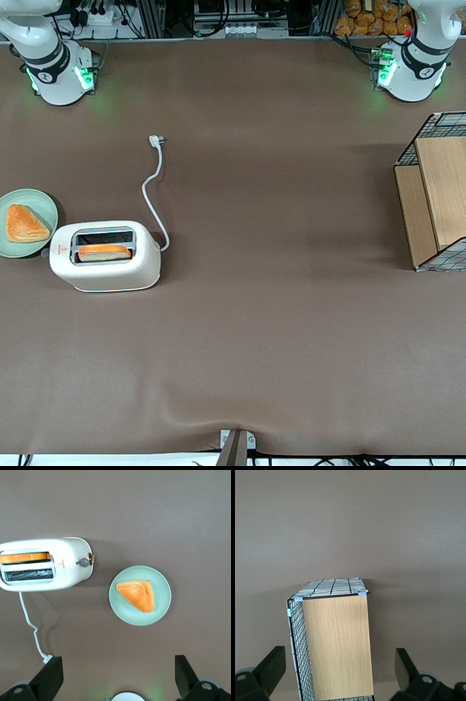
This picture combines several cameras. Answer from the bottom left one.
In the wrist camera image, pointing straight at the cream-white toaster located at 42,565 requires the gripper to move up.
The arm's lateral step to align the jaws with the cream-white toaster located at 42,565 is 213 mm to the left.
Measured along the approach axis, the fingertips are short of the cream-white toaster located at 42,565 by 320 mm.
